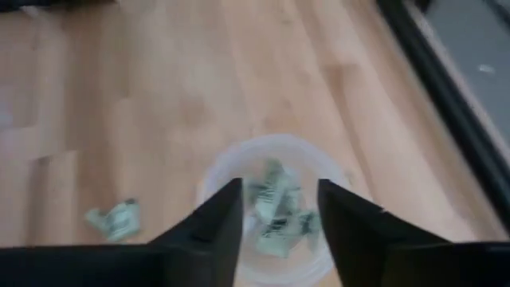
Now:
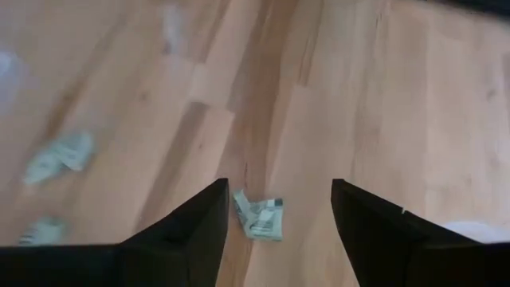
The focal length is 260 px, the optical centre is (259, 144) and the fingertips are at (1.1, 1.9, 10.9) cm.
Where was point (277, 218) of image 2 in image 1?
[131, 214]
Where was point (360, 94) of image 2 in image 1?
[179, 83]
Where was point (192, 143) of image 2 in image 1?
[46, 192]
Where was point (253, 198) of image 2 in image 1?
[108, 210]
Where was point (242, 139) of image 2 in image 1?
[87, 166]
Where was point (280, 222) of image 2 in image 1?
[136, 217]
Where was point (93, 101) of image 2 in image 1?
out of view
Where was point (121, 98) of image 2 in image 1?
out of view
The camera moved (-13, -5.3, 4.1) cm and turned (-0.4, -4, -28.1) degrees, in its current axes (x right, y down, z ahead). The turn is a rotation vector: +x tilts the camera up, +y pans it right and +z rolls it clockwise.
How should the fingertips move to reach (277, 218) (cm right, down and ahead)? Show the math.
Match in image 1: (131, 214)
Lens distortion: small
Without the rotation = (131, 214) rotated by (0.4, 4, 28.1) degrees = (136, 148)
Parallax in x = 136 − 277 = -141 px
Pixels from centre = 136 − 259 = -123 px
Depth = (focal length × move right − pixels from centre × move ahead) / parallax = (260 × (-13) − (-123) × 4.1) / (-141) = (-3380 − (-504.3)) / (-141) = -2875.7 / (-141) = 20.4 cm
Right of the camera = (x − centre x) × depth / focal length = (277 − 259) × 20.4 / 260 = 1.4 cm
Down from the camera = (y − centre y) × depth / focal length = (218 − 144) × 20.4 / 260 = 5.8 cm
From the fingertips = (right, down, depth) − fingertips = (1.4, 5.8, 20.4) − (1.1, 1.9, 10.9) = (0.3, 3.9, 9.5) cm
Would the fingertips close on that exact spot? no
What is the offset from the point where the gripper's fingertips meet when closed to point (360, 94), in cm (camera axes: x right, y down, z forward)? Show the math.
Match in image 1: (179, 83)
Lens distortion: small
Without the rotation = (179, 83) rotated by (0.4, 4, 28.1) degrees = (235, 56)
Parallax in x = 235 − 360 = -125 px
Pixels from centre = 235 − 259 = -24 px
Depth = (focal length × move right − pixels from centre × move ahead) / parallax = (260 × (-13) − (-24) × 4.1) / (-125) = (-3380 − (-98.4)) / (-125) = -3281.6 / (-125) = 26.3 cm
Right of the camera = (x − centre x) × depth / focal length = (360 − 259) × 26.3 / 260 = 10.2 cm
Down from the camera = (y − centre y) × depth / focal length = (94 − 144) × 26.3 / 260 = -5.1 cm
From the fingertips = (right, down, depth) − fingertips = (10.2, -5.1, 26.3) − (1.1, 1.9, 10.9) = (9.1, -7.0, 15.4) cm
Would the fingertips close on that exact spot? no
